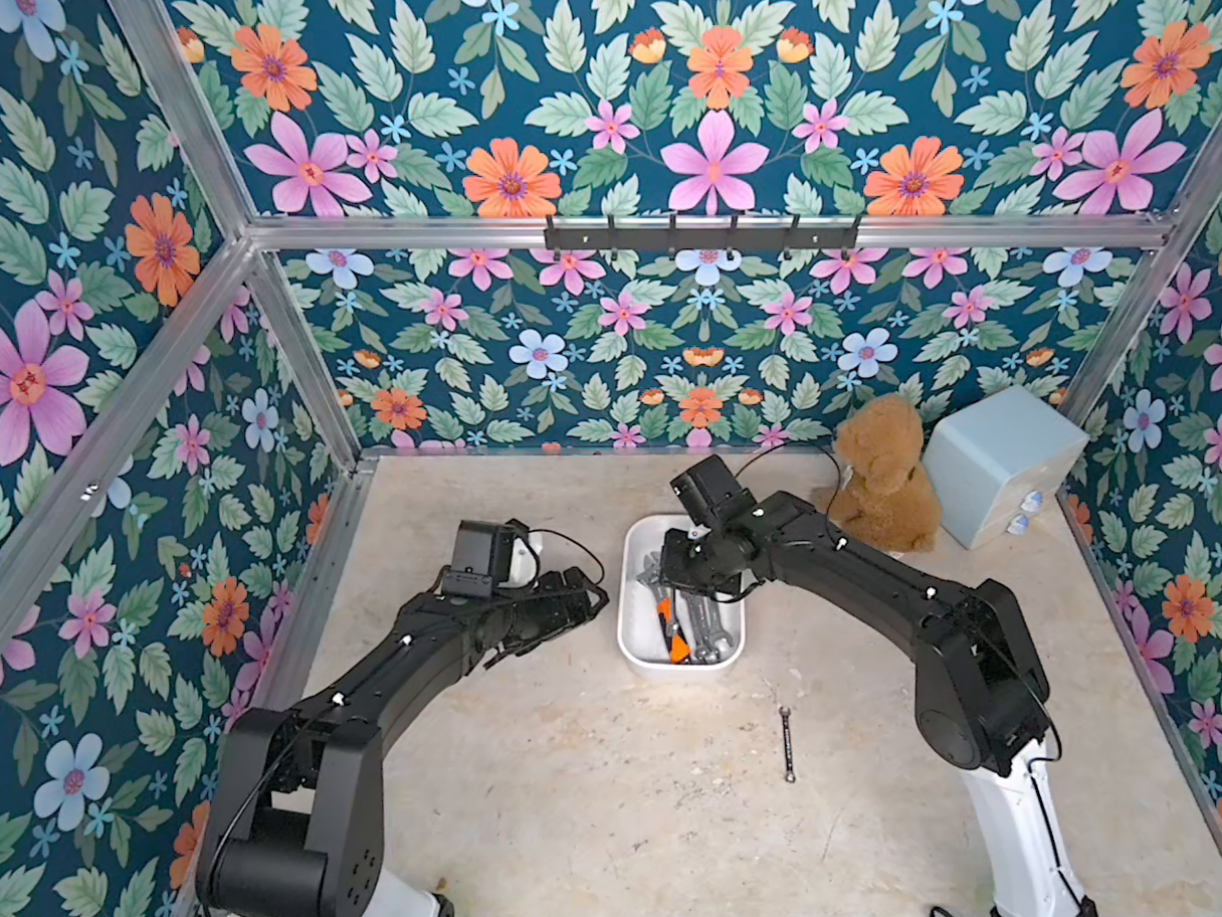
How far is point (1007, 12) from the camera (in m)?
0.776
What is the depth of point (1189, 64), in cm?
82.0
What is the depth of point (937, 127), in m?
0.863
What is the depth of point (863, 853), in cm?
83.5
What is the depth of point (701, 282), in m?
1.032
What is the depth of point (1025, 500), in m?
1.058
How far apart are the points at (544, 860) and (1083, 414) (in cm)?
103.0
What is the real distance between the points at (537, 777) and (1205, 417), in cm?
94.6
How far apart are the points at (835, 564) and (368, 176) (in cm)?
73.9
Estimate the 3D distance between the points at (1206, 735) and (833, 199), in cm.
82.4
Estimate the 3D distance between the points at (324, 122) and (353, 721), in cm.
72.6
